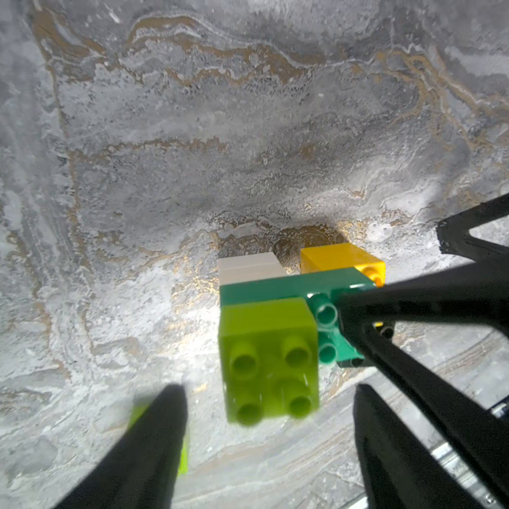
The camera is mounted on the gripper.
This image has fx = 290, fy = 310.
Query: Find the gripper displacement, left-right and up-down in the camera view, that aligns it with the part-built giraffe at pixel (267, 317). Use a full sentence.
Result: The offset is 0.1 centimeters to the left and 2.6 centimeters up.
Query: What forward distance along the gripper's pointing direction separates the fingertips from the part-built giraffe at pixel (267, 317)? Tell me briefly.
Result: Approx. 1.0 centimeters.
